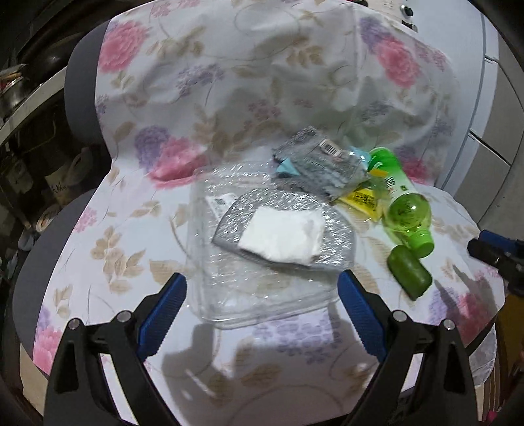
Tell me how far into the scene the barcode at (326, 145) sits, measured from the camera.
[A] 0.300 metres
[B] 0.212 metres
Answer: [A] 0.300 metres
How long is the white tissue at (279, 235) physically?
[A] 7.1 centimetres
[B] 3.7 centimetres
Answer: [A] 7.1 centimetres
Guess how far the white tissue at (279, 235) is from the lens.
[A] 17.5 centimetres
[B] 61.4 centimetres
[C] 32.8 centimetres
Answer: [A] 17.5 centimetres
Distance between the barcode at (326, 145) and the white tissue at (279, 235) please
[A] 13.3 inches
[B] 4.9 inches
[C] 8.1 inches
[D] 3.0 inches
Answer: [C] 8.1 inches
